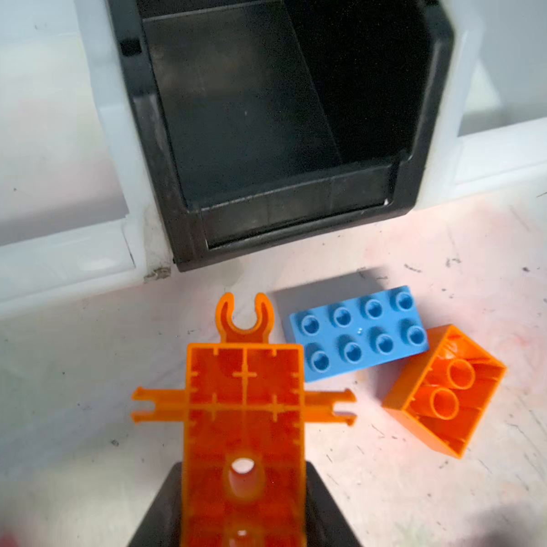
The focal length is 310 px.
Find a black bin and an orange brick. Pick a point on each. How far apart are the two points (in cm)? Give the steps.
Black bin: at (286, 95), depth ~ 19.1 cm
Orange brick: at (444, 388), depth ~ 14.2 cm
Offset in the image plane ~ 17.0 cm
Depth offset = 19.1 - 14.2 = 4.9 cm
Total distance = sqrt(offset in the image plane**2 + depth offset**2) = sqrt(17.0**2 + 4.9**2) = 17.7 cm
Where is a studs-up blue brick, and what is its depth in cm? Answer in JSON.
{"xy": [359, 333], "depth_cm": 14.7}
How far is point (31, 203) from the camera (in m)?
0.17
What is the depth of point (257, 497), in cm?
7.7
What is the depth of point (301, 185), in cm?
13.3
